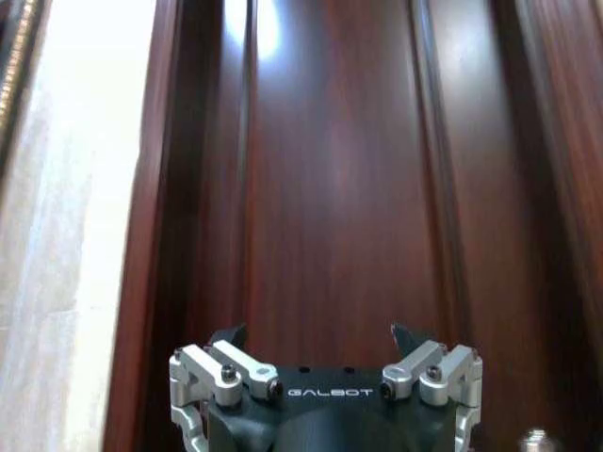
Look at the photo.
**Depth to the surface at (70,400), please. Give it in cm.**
~43.6 centimeters

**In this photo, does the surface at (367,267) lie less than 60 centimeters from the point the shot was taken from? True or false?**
True

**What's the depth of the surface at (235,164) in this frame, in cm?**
~47.5 centimeters

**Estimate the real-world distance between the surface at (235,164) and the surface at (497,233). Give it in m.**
~0.358 meters

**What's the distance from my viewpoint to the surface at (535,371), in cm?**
~29.5 centimeters

